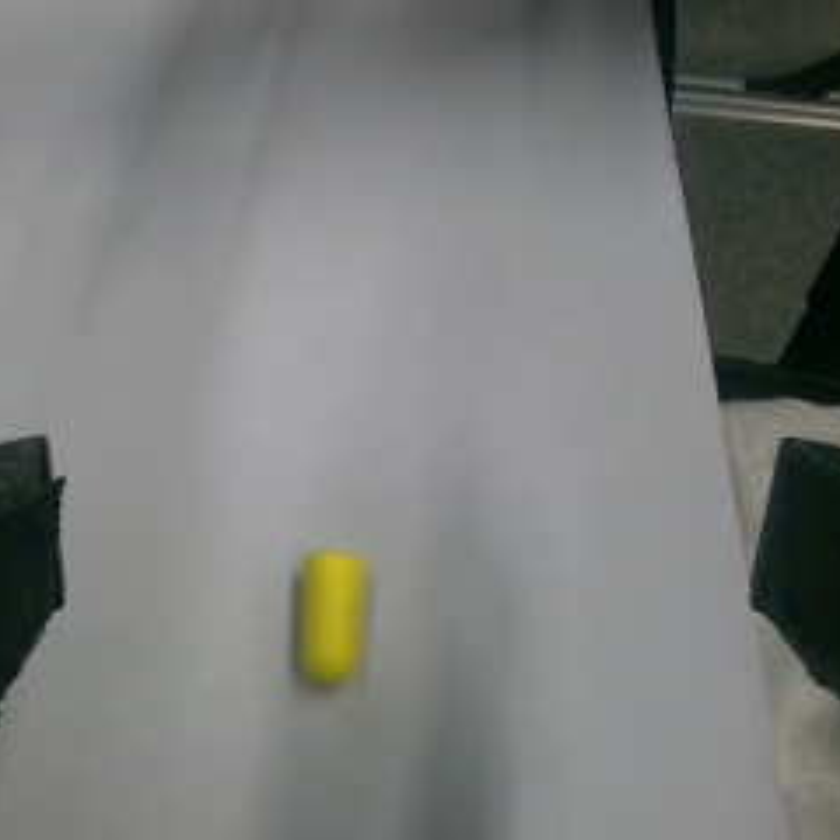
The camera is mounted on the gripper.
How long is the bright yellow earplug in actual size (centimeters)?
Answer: 2.6 centimeters
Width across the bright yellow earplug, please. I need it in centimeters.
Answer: 1.2 centimeters
